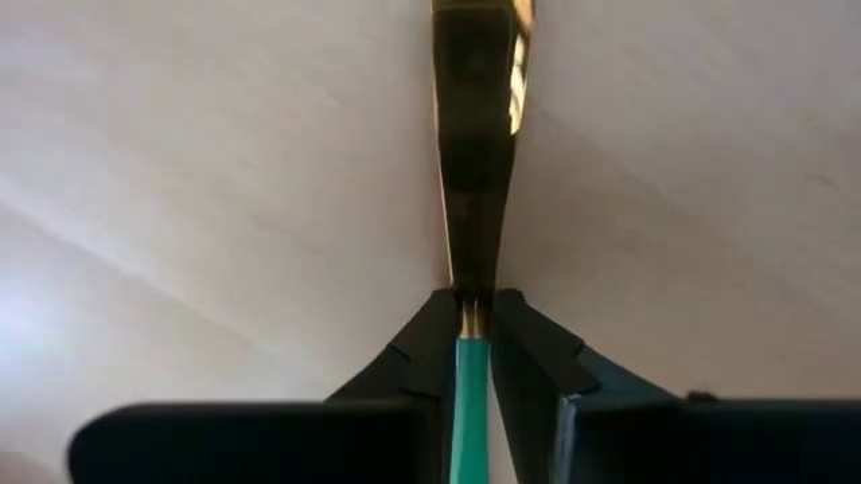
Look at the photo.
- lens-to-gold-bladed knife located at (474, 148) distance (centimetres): 9.3
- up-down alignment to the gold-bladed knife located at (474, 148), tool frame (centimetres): 4.2 up
